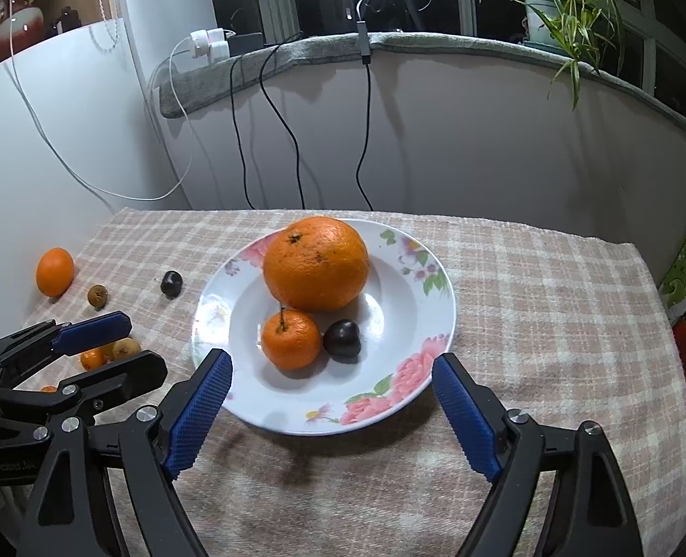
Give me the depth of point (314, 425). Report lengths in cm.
13.2 cm
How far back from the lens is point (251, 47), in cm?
37.4 cm
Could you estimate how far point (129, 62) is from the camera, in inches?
13.4 in
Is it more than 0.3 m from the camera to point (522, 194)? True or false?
true
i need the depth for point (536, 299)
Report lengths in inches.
8.0 in
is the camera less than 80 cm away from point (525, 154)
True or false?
true
